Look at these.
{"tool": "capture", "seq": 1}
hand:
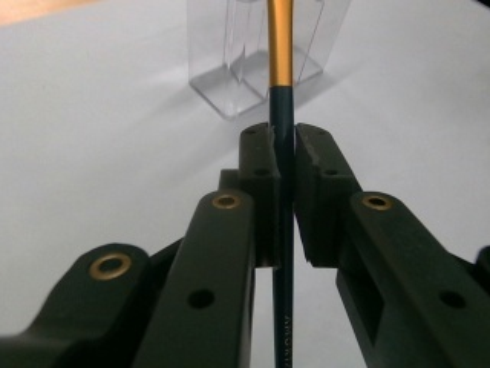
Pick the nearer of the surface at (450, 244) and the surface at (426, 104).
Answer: the surface at (450, 244)
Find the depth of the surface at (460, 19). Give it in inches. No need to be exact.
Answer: 17 in
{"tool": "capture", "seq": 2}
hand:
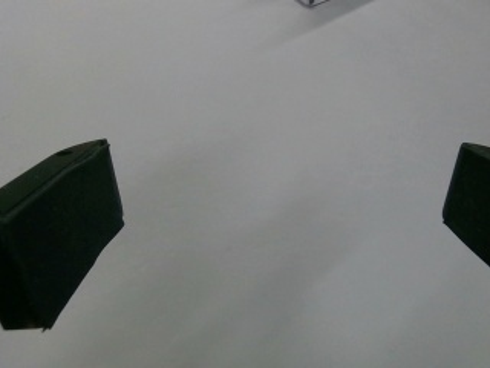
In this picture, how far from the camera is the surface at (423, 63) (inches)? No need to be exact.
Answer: 11 in
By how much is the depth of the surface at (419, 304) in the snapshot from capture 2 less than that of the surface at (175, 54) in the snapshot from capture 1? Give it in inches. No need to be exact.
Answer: 6 in
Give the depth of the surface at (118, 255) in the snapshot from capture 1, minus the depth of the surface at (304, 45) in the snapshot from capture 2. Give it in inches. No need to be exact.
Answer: -8 in
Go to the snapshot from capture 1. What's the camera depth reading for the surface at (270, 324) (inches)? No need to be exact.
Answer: 8 in
